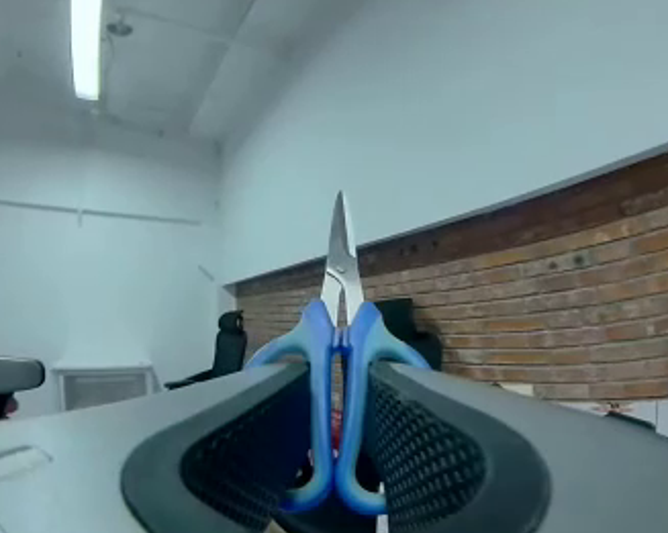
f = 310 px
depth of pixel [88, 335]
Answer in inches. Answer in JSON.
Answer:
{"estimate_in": 93.7}
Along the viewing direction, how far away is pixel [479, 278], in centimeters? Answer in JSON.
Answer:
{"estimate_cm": 108.3}
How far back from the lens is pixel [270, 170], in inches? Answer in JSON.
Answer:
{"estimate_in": 86.5}
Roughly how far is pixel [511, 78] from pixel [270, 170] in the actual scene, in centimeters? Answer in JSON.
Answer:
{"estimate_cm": 177.0}
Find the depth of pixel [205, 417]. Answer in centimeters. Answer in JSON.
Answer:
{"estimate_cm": 7.0}
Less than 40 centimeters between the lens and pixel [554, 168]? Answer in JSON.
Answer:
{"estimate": false}
